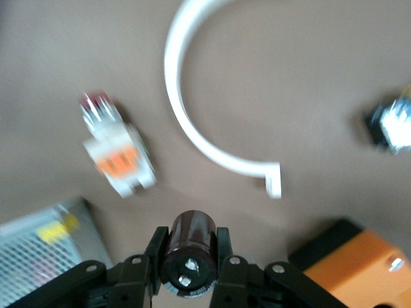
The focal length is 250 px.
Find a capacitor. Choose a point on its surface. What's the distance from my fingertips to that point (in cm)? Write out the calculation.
Where the fingertips would meet: at (192, 250), depth ≈ 16.4 cm
Capacitor: at (187, 249), depth ≈ 12.2 cm
Ahead = object depth − fingertip depth = 12.2 − 16.4 = -4.2 cm
Right of the fingertips ≈ 0.1 cm
Down from the fingertips ≈ -1.7 cm
Total distance = √(ahead² + right² + down²) = √((-4.2)² + 0.1² + (-1.7)²) = 4.5 cm
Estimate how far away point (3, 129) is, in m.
0.23
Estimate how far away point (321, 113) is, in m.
0.22
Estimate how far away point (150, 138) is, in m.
0.22
